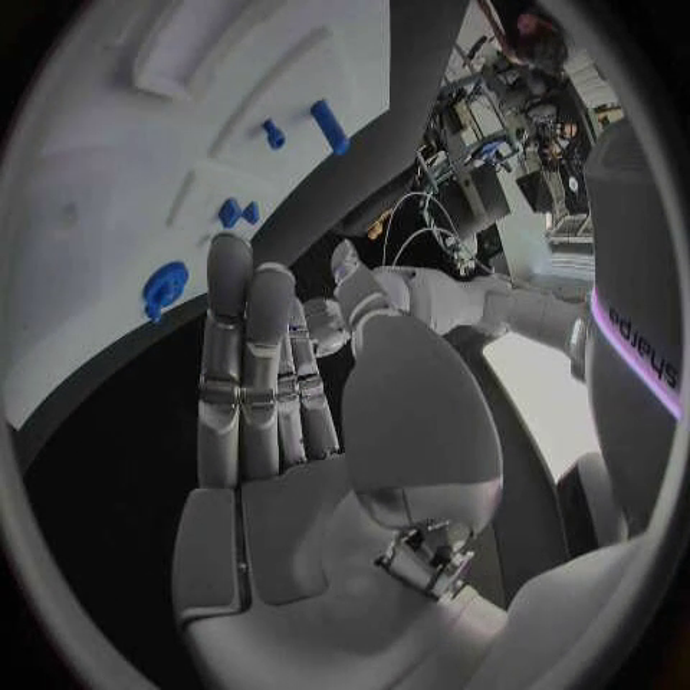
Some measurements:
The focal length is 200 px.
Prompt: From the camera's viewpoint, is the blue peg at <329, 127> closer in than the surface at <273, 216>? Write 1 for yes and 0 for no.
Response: 1

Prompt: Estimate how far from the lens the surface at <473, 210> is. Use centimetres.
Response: 91.4 centimetres.

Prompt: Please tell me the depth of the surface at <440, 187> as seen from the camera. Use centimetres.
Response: 103.7 centimetres.

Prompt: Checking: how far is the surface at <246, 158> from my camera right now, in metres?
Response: 0.129 metres.

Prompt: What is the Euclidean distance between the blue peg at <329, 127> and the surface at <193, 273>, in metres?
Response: 0.236 metres.

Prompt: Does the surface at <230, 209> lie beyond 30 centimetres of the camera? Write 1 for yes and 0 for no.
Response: 0

